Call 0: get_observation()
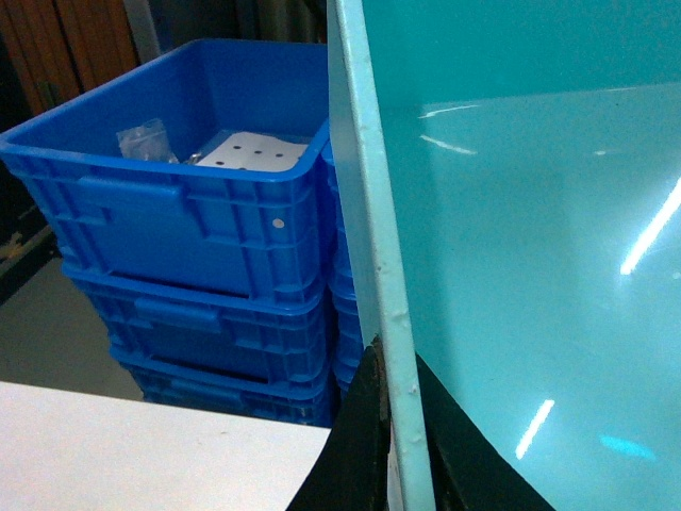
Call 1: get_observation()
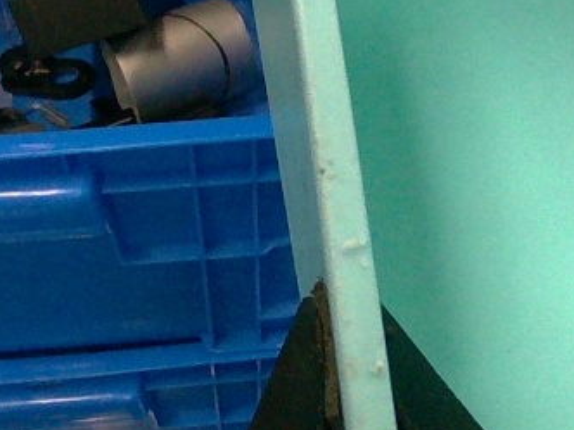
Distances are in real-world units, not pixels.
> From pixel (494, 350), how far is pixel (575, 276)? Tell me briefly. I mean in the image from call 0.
approx 4.7 centimetres
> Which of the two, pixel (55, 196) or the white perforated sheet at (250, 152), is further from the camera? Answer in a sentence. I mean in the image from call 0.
That's the white perforated sheet at (250, 152).
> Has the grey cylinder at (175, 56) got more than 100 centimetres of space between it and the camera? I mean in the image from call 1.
no
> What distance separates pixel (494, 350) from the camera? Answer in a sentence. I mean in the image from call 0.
The camera is 16.1 centimetres from pixel (494, 350).
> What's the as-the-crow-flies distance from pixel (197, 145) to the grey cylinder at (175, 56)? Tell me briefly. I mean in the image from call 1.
Close to 20.7 centimetres.
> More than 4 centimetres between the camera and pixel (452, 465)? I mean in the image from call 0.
yes
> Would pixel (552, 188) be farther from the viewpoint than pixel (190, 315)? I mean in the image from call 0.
no
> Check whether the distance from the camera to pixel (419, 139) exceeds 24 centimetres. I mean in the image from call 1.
no
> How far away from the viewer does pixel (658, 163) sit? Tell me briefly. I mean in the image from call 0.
Approximately 18.6 centimetres.
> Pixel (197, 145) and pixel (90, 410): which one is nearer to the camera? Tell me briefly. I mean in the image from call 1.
Pixel (197, 145), I think.
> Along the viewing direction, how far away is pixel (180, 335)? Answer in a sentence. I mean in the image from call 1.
It's about 37.9 centimetres away.
